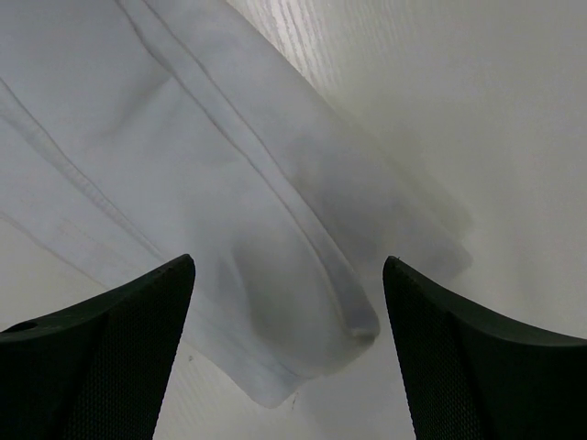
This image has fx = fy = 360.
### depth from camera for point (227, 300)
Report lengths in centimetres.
It's 20.0 centimetres away.

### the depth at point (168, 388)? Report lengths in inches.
That's 9.1 inches.

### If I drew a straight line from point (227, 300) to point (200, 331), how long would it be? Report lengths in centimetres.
Roughly 3.0 centimetres.

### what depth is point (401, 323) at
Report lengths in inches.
Approximately 4.7 inches.

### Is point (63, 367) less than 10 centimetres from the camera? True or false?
true

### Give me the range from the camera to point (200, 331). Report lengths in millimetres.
Depth: 210 millimetres.

